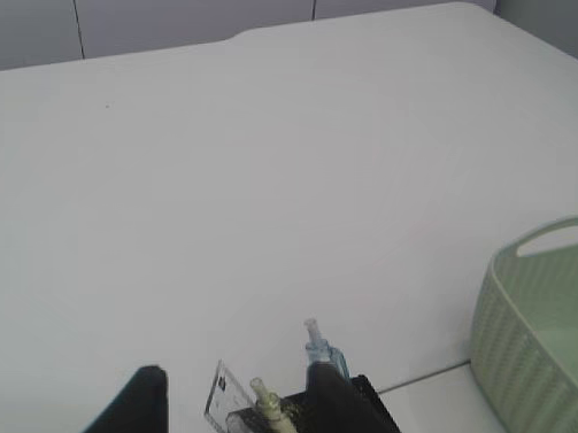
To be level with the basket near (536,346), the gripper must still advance 0.17 meters.
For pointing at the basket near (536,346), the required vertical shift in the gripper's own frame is down.
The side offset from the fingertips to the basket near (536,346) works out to 0.17 meters right.
